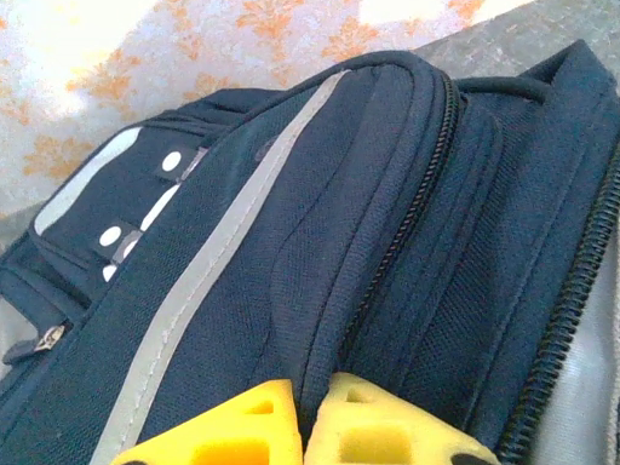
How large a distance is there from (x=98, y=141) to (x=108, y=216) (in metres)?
0.129

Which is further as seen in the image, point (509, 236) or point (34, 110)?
point (34, 110)

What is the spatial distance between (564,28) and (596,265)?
1.693 ft

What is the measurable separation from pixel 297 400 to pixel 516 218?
0.184 ft

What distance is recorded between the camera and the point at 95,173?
1.138 feet

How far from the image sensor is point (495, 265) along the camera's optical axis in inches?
3.72

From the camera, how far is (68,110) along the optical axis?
1.242 ft

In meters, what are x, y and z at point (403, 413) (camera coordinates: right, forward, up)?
(0.015, 0.074, -0.028)

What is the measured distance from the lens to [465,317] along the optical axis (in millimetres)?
94

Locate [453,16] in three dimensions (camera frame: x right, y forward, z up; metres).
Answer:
(0.149, 0.491, 0.225)

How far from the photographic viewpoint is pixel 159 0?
34.3 cm

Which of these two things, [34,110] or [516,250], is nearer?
[516,250]

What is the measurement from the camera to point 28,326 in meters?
0.290

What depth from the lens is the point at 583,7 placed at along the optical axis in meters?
0.512

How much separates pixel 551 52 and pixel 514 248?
1.567 ft

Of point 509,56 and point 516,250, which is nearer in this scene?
point 516,250

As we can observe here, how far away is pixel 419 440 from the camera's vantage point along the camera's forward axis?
2.64 inches

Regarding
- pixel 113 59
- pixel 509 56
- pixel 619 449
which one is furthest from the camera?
pixel 509 56

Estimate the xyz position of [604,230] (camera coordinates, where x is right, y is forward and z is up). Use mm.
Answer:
(55, 89, 0)

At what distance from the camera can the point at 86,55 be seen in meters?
0.350

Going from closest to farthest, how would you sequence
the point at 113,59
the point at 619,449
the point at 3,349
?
the point at 619,449 → the point at 3,349 → the point at 113,59

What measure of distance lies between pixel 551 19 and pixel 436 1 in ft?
0.462

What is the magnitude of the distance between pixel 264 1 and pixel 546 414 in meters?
0.380
